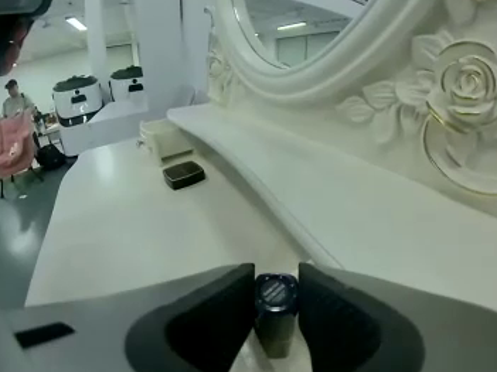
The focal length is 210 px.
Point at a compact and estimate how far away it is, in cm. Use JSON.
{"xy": [184, 176], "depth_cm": 35.9}
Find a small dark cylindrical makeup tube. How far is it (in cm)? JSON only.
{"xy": [275, 311], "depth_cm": 9.5}
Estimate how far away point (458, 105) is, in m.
0.124
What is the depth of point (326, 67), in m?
0.224
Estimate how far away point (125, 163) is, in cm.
45.3
